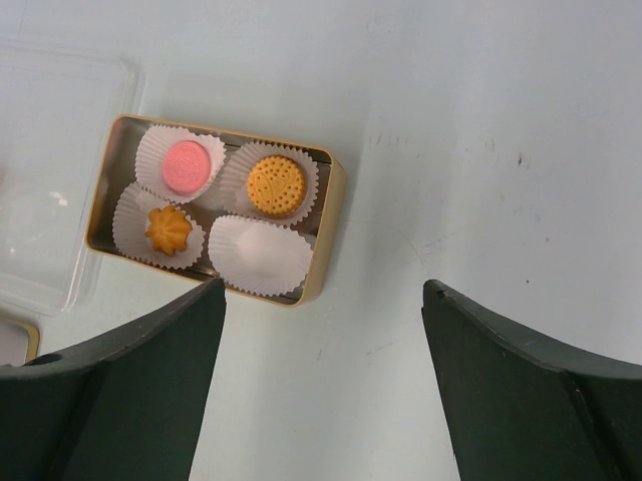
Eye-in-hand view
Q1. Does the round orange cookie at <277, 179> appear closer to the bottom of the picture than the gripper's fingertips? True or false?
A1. False.

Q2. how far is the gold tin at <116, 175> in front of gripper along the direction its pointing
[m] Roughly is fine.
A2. Around 0.17m forward.

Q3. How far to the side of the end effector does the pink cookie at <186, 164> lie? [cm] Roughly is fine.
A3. That's 12cm to the left.

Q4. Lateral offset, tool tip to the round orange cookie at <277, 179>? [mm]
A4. I'd say 37mm to the left.

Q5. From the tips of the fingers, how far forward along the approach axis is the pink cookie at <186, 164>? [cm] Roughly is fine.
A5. 18cm more.

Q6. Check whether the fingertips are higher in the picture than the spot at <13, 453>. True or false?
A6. True.

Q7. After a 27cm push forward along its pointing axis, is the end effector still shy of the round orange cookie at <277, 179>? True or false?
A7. false

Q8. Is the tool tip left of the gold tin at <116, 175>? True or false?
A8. false

